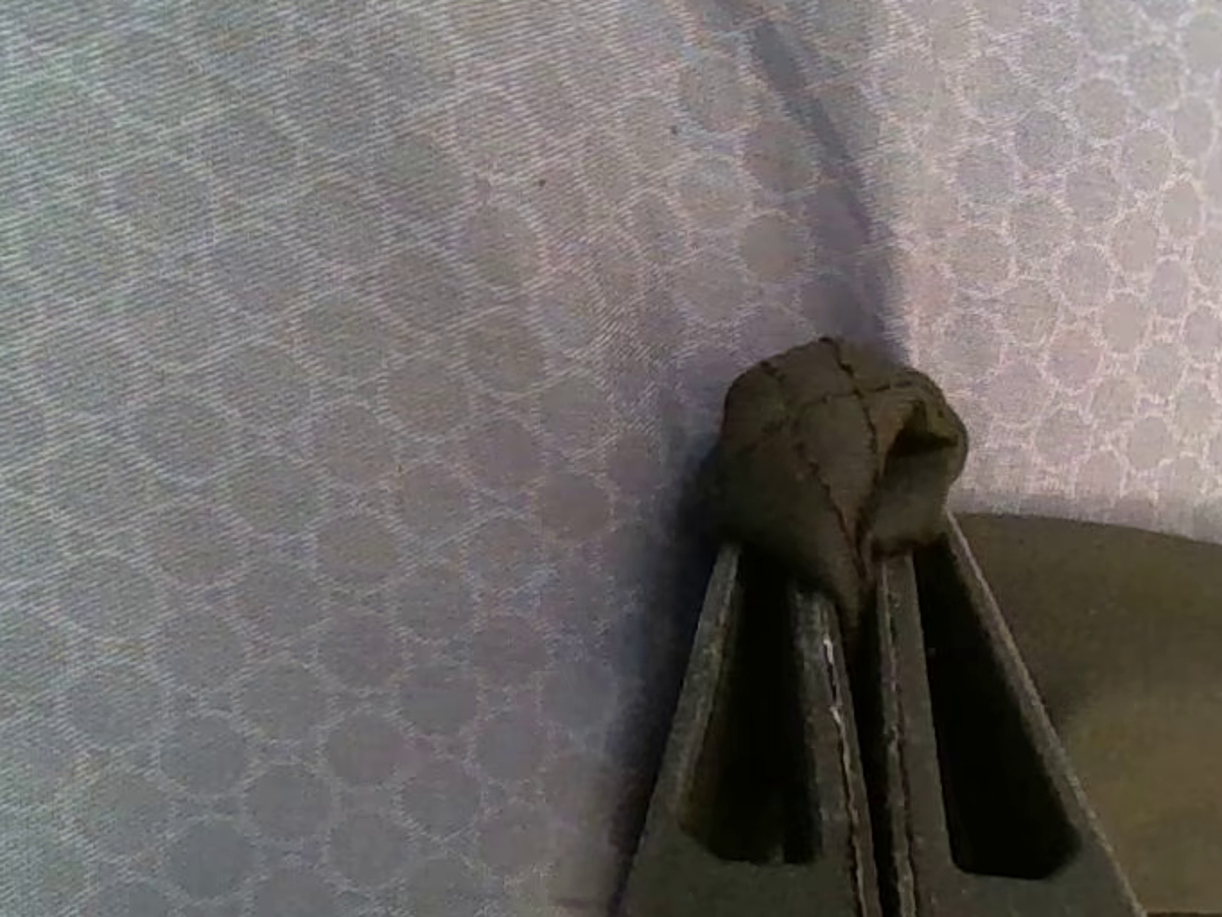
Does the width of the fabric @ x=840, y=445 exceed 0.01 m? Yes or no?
Yes

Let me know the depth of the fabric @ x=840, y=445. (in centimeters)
About 10.6 cm

